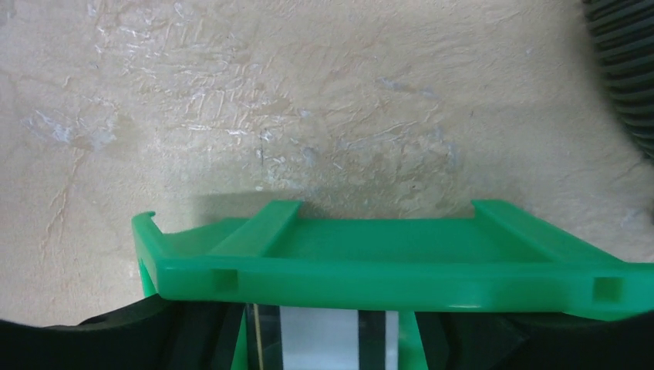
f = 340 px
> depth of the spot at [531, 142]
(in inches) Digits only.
5.8
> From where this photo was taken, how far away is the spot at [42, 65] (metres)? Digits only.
0.152
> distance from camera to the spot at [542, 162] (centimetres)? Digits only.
14.9
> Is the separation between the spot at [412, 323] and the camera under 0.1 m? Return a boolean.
False
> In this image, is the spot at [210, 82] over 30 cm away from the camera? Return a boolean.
False
